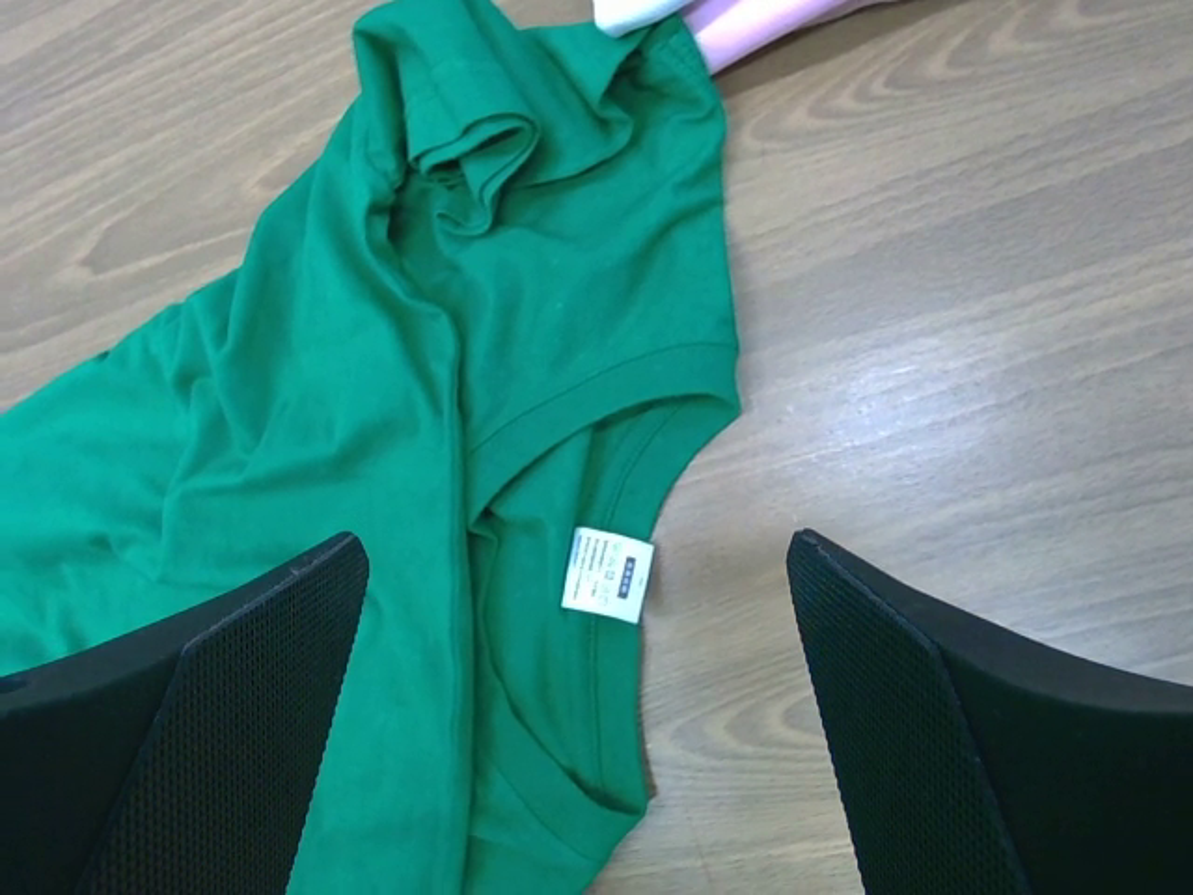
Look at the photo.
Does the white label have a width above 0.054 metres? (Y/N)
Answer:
N.
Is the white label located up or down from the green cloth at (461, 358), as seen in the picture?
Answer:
down
